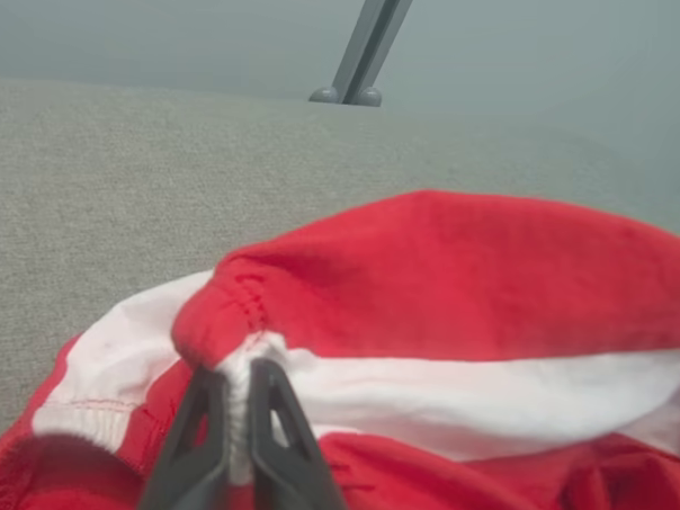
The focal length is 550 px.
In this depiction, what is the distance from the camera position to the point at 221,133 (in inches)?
12.39

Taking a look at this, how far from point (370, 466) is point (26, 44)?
0.56 metres

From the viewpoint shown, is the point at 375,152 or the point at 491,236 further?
the point at 375,152

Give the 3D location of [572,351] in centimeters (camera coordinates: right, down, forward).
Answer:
(6.2, 2.7, 15.7)

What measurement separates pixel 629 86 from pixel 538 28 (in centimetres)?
25.2

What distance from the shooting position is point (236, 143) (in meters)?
0.31

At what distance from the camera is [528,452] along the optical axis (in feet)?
0.49

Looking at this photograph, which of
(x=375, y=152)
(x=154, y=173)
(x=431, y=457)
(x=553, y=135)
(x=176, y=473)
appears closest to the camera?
(x=176, y=473)

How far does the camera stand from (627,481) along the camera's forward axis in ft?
0.54

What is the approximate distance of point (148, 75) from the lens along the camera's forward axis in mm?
599

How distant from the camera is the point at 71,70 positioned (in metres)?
0.56

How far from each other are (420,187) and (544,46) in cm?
60.9

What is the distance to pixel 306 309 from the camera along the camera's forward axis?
0.430 feet

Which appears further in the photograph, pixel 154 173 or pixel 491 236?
pixel 154 173

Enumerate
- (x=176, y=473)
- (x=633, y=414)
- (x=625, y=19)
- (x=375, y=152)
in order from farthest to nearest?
(x=625, y=19)
(x=375, y=152)
(x=633, y=414)
(x=176, y=473)

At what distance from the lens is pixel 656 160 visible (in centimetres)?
117.0

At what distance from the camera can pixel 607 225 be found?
0.501 ft

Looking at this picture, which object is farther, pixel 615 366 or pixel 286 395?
pixel 615 366

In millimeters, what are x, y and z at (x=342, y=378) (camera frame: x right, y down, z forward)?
(1, 30, 132)

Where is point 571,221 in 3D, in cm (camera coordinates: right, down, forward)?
(5.7, -0.8, 15.1)

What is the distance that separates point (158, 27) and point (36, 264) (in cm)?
45.6

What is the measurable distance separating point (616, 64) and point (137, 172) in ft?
2.88

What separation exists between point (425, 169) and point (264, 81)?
37.3 centimetres
